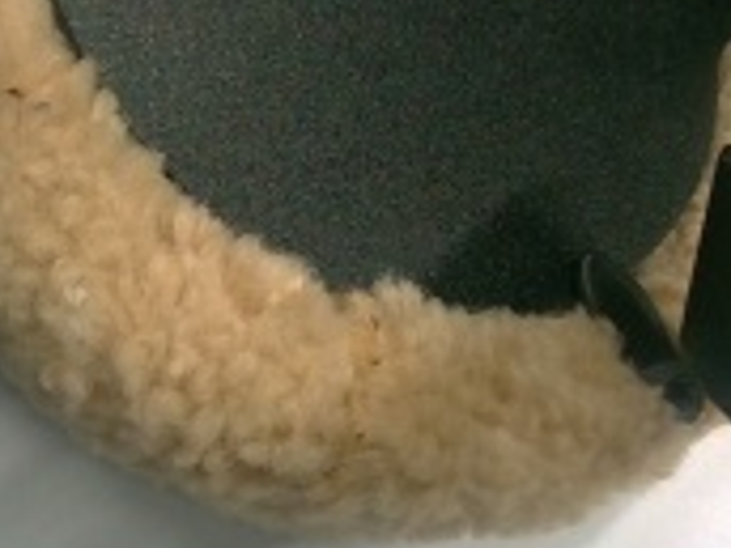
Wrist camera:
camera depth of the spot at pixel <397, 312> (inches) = 3.5
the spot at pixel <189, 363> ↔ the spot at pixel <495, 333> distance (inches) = 1.3
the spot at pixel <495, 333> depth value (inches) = 3.7
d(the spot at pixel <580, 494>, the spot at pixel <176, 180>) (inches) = 2.0
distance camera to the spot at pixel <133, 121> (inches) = 3.2
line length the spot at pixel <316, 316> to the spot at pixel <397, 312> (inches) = 0.3
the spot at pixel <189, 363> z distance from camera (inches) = 3.0
